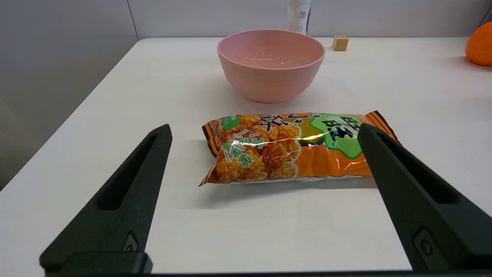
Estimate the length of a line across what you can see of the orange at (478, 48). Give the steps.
True size ≈ 6.6 cm
Edge pixels: (478, 28), (478, 64)
Size in pixels = 64 - 28 = 36 px
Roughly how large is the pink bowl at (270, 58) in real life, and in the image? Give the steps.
True size ≈ 12.5 cm
Edge pixels: (221, 65), (319, 65)
Size in pixels = 319 - 221 = 98 px
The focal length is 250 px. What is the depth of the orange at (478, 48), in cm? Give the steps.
Distance from the camera = focal length × true size / size in pixels = 250 × 6.6 / 36 = 45.8 cm
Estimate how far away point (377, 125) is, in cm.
29.2
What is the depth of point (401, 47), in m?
0.546
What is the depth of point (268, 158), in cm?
22.8
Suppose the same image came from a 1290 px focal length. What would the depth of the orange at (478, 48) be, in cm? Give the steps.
Distance from the camera = focal length × true size / size in pixels = 1290 × 6.6 / 36 = 236.5 cm
